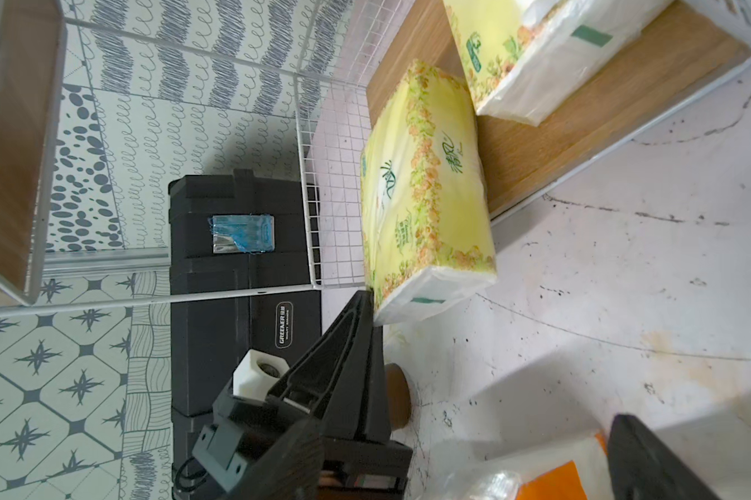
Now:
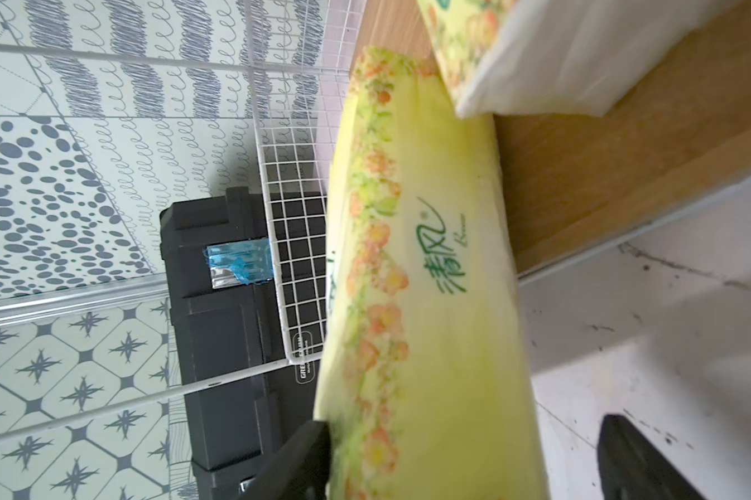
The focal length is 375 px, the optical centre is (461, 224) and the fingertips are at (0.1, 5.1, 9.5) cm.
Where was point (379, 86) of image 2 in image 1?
[422, 79]
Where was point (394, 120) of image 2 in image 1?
[430, 96]
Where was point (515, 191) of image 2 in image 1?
[490, 165]
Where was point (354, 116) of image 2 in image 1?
[407, 92]
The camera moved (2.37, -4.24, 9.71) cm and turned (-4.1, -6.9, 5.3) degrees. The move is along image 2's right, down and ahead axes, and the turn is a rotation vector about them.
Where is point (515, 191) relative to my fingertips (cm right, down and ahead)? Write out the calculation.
In image 1: (490, 165)
Lens distortion: small, but non-square pixels can throw off triangulation
Depth ≈ 13.1 cm
Right of the camera = (x − centre x) × depth / focal length = (515 − 461) × 13.1 / 375 = 1.9 cm
Down from the camera = (y − centre y) × depth / focal length = (191 − 224) × 13.1 / 375 = -1.2 cm
Offset = (right, down, depth) − fingertips = (1.9, -1.2, 13.1) − (0.1, 5.1, 9.5) = (1.8, -6.3, 3.6) cm
Would closing now pinch that exact spot? no
